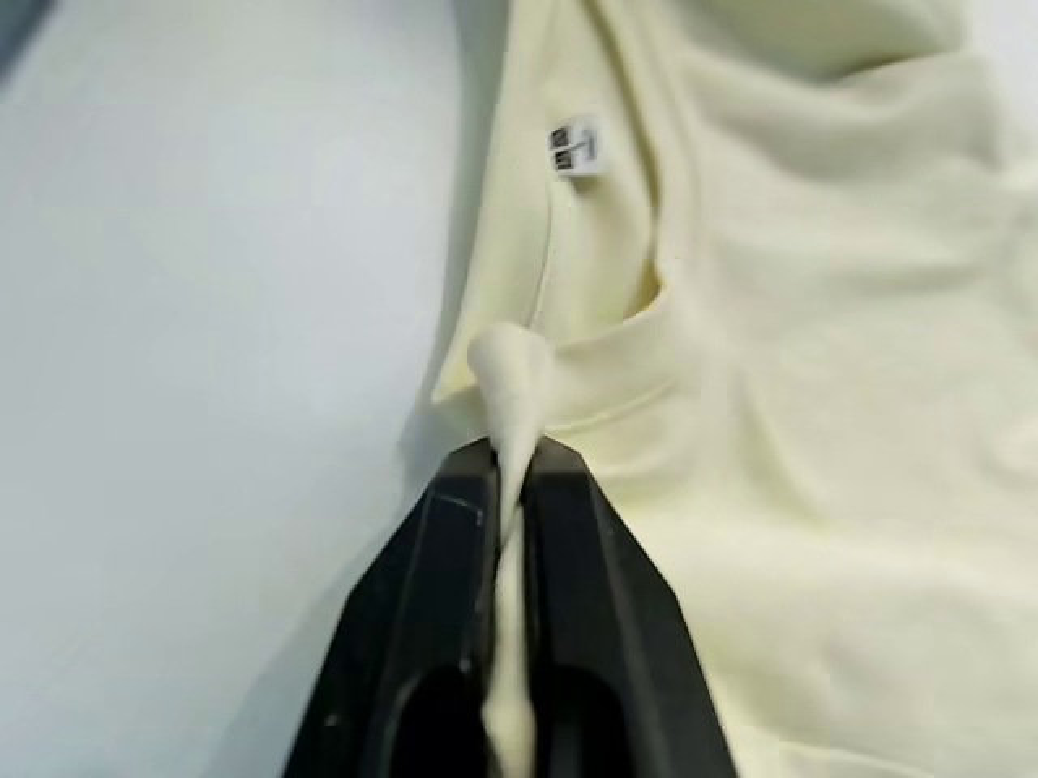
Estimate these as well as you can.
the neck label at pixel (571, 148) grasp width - 0.5 in
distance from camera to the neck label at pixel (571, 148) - 4.6 in
